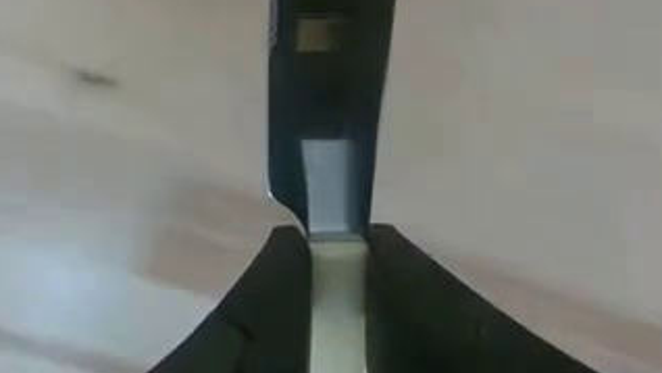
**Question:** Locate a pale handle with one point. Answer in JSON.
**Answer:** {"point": [336, 303]}

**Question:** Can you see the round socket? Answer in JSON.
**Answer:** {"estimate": false}

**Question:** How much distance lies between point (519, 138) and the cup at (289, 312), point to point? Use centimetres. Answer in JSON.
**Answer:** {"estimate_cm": null}

